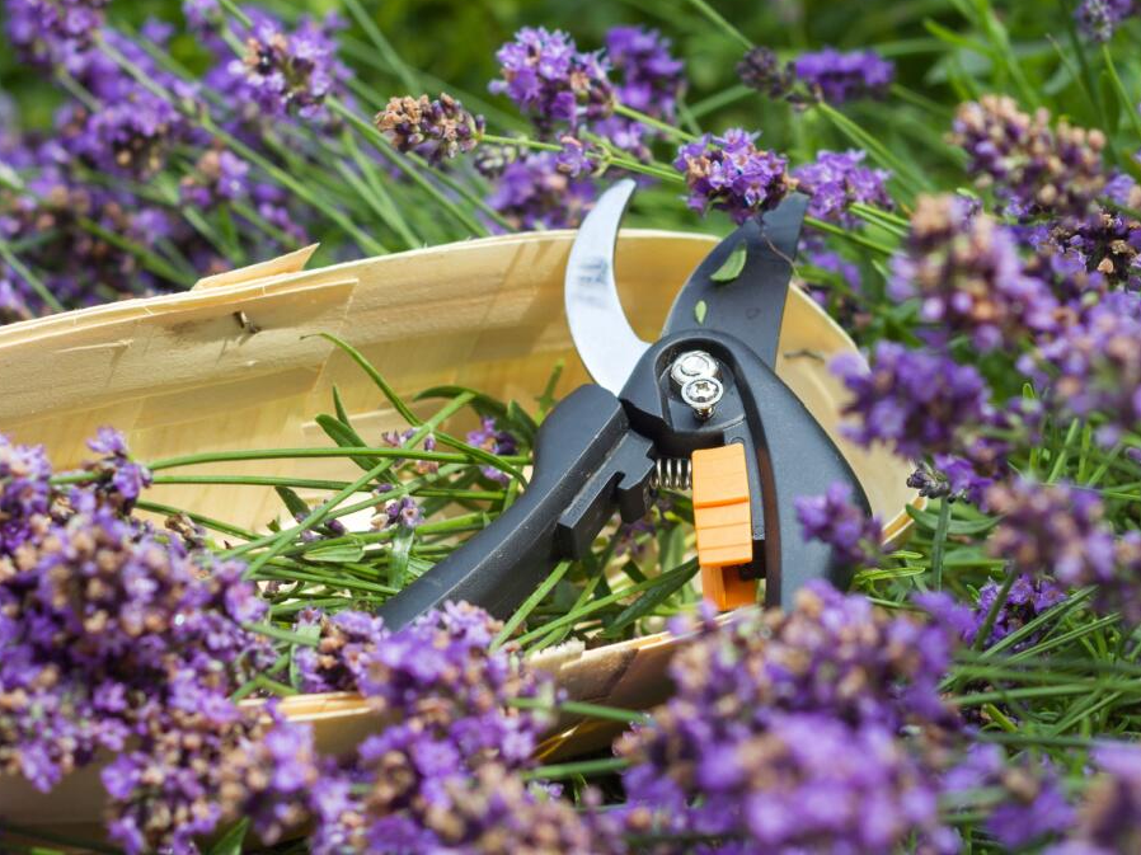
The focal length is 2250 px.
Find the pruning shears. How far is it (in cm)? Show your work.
Pixel: (668, 431)
Edges: (502, 616), (804, 201)
Apparent span = √((804 − 502)² + (616 − 201)²) = 513 px
Real span ≈ 15.9 cm
Distance from the camera = focal length × real span ÷ apparent span = 2250 × 15.9 ÷ 513 = 69.7 cm
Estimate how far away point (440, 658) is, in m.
0.576
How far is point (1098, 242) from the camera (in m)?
0.651
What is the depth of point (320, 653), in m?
0.624
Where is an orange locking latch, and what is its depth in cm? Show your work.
Pixel: (723, 524)
Edges: (717, 449), (728, 610)
Apparent span = √((728 − 717)² + (610 − 449)²) = 161 px
Real span ≈ 4.9 cm
Distance from the camera = focal length × real span ÷ apparent span = 2250 × 4.9 ÷ 161 = 68.5 cm
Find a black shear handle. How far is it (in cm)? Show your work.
Pixel: (543, 512)
Edges: (386, 626), (628, 424)
Apparent span = √((628 − 386)² + (626 − 424)²) = 315 px
Real span ≈ 9.5 cm
Distance from the camera = focal length × real span ÷ apparent span = 2250 × 9.5 ÷ 315 = 67.9 cm
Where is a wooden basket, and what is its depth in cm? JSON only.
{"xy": [270, 402], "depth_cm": 75.2}
